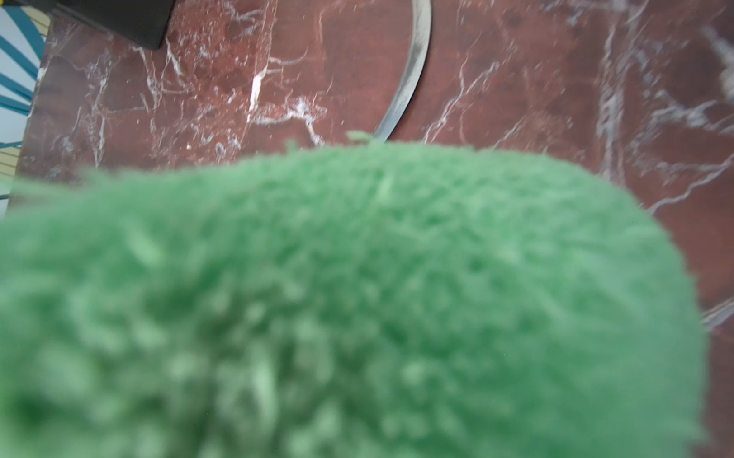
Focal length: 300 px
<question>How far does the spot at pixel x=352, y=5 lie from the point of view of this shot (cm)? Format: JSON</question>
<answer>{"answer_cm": 25.9}</answer>
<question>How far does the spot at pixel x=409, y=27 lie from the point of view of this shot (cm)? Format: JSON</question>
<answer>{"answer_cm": 24.1}</answer>
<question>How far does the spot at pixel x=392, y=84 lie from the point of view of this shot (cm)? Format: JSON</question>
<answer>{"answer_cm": 24.6}</answer>
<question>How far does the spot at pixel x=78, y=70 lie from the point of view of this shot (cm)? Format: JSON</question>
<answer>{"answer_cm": 41.4}</answer>
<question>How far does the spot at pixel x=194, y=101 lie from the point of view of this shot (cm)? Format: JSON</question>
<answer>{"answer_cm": 32.6}</answer>
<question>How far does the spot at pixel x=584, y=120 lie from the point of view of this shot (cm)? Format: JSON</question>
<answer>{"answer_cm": 20.1}</answer>
